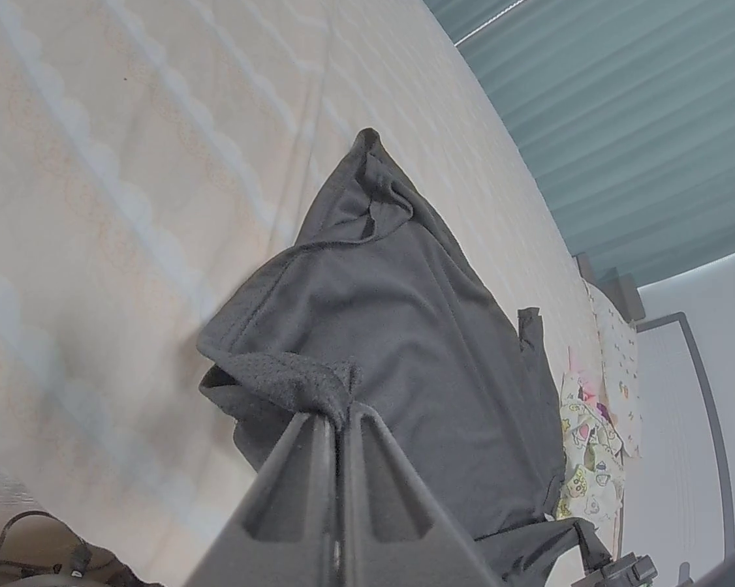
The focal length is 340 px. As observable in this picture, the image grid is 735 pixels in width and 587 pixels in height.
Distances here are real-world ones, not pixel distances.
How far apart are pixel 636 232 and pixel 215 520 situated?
2.148m

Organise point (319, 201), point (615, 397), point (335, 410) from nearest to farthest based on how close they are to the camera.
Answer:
point (335, 410)
point (319, 201)
point (615, 397)

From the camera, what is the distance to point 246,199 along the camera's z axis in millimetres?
197

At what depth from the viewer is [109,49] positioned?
13.5 cm

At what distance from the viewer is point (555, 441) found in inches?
20.72

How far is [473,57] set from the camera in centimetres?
128.3

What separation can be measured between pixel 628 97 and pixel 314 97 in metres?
1.662

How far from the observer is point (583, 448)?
540 mm

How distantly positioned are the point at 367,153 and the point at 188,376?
24.3cm

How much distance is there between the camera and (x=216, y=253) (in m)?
0.174

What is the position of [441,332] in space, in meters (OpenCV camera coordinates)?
(0.072, 0.039, 0.332)

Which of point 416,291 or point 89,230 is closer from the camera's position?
point 89,230

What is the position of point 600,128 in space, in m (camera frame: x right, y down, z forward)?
(1.116, -0.719, 1.302)

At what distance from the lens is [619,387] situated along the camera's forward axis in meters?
1.098

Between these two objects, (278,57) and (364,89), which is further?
(364,89)

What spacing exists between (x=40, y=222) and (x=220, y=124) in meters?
0.130

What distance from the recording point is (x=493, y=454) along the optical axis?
35.9 cm

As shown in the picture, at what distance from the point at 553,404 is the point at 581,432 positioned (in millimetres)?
93

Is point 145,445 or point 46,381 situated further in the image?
point 145,445

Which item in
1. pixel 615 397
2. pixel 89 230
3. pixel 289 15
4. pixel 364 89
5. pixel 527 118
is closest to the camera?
pixel 89 230

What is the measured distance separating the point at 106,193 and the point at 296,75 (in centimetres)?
21.7

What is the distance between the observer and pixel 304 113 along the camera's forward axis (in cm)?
25.9

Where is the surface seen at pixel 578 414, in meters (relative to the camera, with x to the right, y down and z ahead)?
(0.410, 0.245, 0.604)
